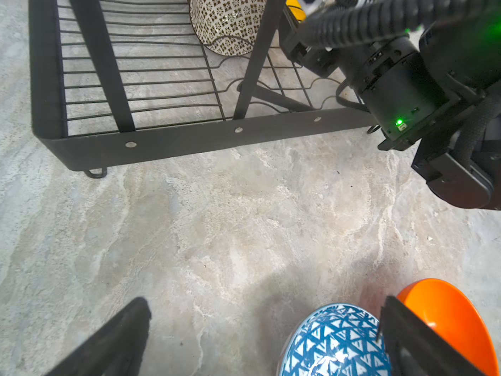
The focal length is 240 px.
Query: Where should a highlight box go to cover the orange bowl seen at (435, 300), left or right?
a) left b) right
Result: b)
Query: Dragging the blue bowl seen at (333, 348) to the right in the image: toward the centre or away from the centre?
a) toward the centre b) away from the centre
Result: b)
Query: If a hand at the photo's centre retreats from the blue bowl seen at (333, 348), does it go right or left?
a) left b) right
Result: a)
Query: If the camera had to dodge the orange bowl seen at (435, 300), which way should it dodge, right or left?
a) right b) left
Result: b)
